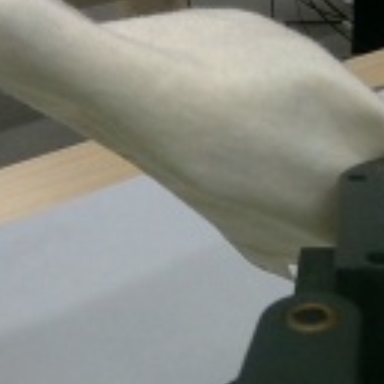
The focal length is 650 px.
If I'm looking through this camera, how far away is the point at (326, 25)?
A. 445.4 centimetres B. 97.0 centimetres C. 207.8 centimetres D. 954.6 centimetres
C

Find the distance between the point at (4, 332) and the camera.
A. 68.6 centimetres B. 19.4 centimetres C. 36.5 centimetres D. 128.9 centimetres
C

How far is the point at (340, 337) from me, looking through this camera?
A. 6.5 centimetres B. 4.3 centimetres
A

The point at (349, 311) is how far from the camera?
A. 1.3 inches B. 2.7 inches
B

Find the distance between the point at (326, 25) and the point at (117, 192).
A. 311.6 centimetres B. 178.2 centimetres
B

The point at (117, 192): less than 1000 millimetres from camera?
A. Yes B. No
A

